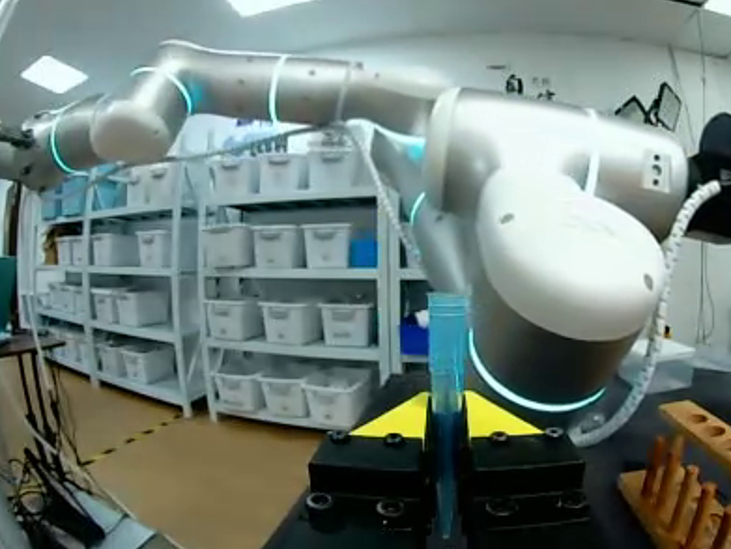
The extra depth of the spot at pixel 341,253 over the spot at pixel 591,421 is 171 cm.
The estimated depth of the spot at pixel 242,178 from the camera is 223 cm.
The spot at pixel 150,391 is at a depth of 248 cm.
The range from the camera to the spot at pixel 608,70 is 206 cm.
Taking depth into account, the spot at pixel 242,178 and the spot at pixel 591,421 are 223 cm apart.
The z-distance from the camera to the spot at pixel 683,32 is 168 cm.
